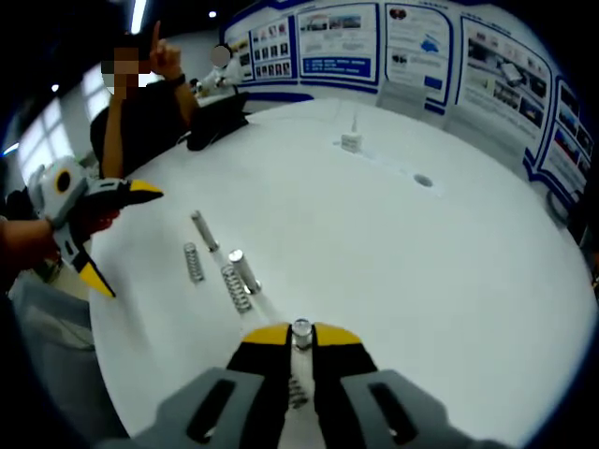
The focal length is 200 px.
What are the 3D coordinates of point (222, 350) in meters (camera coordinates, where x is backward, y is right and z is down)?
(-0.144, -0.073, 0.108)

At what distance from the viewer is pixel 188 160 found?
428 mm

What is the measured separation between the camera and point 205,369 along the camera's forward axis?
0.426ft

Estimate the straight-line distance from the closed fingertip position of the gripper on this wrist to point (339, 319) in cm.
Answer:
5.2

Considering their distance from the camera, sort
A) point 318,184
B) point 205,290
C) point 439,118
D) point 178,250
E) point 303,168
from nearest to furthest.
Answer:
1. point 205,290
2. point 178,250
3. point 318,184
4. point 303,168
5. point 439,118

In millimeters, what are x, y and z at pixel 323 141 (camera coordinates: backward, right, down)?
(-432, 49, -211)

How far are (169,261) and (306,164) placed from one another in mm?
283

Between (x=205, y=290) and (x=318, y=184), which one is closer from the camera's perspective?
(x=205, y=290)

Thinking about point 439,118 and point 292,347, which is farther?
point 439,118

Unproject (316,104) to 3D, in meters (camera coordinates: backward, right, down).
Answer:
(-0.781, 0.065, -0.589)

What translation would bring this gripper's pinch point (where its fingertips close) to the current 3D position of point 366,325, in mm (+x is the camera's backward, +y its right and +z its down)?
(-32, 54, 25)

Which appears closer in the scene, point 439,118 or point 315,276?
point 315,276

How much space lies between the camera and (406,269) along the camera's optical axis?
194 millimetres

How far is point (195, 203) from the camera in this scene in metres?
0.29

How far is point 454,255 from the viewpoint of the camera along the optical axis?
200mm

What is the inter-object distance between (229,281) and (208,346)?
0.242ft

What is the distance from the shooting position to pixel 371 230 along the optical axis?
236mm

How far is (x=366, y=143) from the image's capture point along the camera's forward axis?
0.43 m

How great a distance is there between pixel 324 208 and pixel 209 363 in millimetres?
232

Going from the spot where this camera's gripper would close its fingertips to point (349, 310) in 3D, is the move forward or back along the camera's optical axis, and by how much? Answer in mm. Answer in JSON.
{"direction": "forward", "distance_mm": 44}

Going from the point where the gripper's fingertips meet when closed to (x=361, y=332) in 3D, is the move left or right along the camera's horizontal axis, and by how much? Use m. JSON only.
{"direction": "right", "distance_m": 0.049}

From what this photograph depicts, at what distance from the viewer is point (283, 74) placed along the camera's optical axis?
232.1cm

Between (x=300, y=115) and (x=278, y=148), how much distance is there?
0.31 meters

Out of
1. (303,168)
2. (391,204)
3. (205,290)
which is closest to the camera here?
(205,290)

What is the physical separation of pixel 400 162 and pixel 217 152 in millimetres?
432

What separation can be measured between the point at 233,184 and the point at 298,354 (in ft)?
0.93

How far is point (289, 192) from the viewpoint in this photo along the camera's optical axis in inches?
11.64
